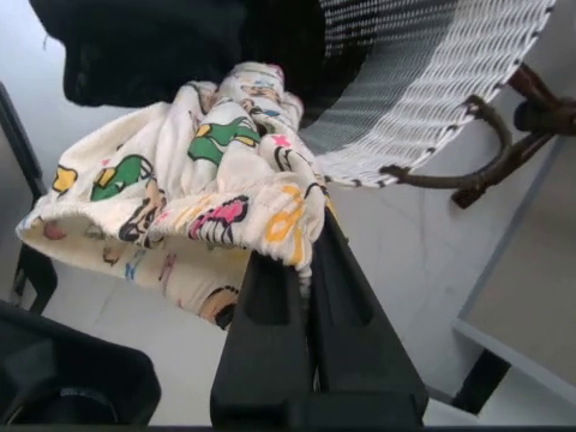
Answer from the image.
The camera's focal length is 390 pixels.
i need the depth for the point at (525, 132)
=> Approximately 1.075m.
Any idea how far the point at (111, 22) is from the point at (390, 304)?
=> Approximately 1.020m.
For the point at (421, 268) and the point at (42, 94), whose distance to the camera is larger?
=> The point at (421, 268).
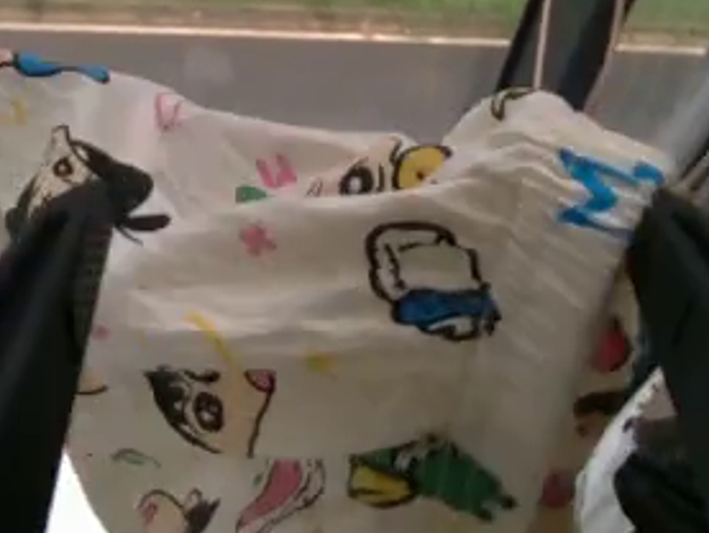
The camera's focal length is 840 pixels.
i need the depth for the point at (106, 34)
=> Approximately 1.330m.
Any idea how far the point at (689, 83) is from the point at (653, 52)?
=> Approximately 0.119m.
For the point at (157, 11) and the point at (653, 52), whose distance to the camera is larger?
=> The point at (653, 52).
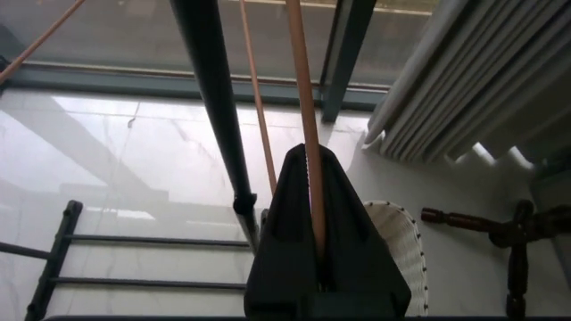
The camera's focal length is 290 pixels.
i need the depth for the point at (116, 296)
=> Approximately 0.979m.
Any idea how far the point at (116, 296) is from the point at (463, 144)?
=> Approximately 1.382m.
For the point at (517, 16) and the point at (473, 199), whose distance to the camera is larger?
=> The point at (473, 199).
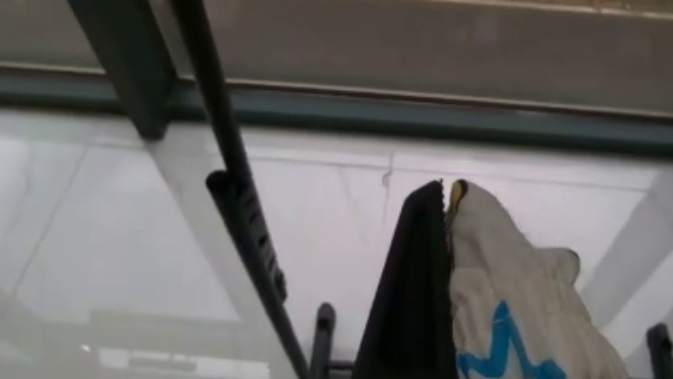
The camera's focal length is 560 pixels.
i need the depth for the point at (429, 135)
=> Approximately 1.484m.
Any idea how far the point at (429, 135) is from the point at (516, 65)?
=> Approximately 0.287m.
For the point at (185, 94) and the point at (516, 65), whose distance to the camera is larger?
=> The point at (185, 94).
